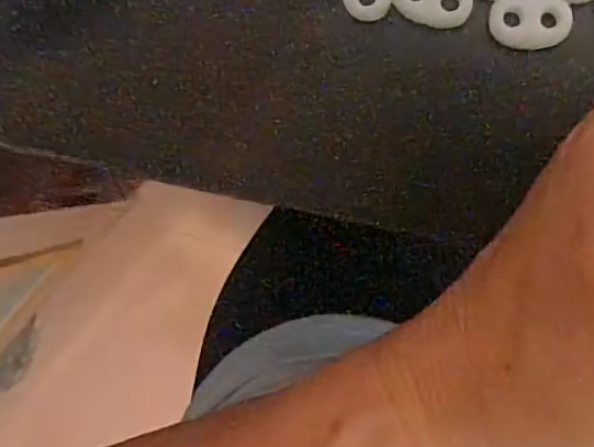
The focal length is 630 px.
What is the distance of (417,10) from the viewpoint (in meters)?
0.177

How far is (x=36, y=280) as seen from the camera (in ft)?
2.958

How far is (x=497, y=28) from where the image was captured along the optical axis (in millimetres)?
175

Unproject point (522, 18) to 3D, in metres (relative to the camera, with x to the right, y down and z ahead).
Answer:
(0.064, -0.058, 0.173)

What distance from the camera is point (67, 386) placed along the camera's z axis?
3.570 feet

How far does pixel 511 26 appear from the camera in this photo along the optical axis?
174mm

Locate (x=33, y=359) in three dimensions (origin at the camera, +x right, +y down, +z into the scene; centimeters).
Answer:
(-40.9, 21.1, 103.1)

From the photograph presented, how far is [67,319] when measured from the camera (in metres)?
1.042

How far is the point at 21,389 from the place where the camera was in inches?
40.83

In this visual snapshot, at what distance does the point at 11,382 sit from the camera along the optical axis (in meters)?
1.021

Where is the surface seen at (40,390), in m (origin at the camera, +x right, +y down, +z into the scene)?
(-0.408, 0.265, 1.059)

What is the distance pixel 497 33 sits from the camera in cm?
17.6
